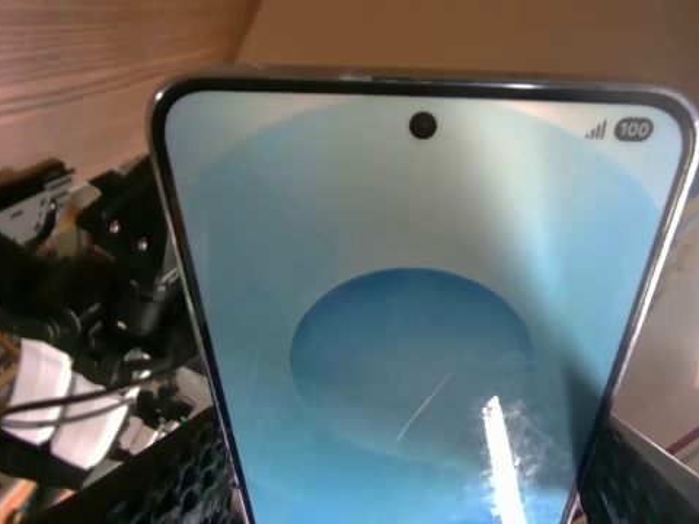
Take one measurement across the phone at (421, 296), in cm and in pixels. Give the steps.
Actual span ≈ 7.1 cm
Edge pixels: (188, 296), (648, 296)
Apparent span = 648 − 188 = 460 px
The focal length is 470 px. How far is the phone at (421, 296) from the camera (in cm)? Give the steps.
Distance from the camera = focal length × actual span / apparent span = 470 × 7.1 / 460 = 7.3 cm
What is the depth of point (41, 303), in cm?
40.6
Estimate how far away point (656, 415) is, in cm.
263.3
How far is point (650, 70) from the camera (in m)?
0.765
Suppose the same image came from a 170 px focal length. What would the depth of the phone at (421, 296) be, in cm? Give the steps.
Distance from the camera = focal length × actual span / apparent span = 170 × 7.1 / 460 = 2.6 cm
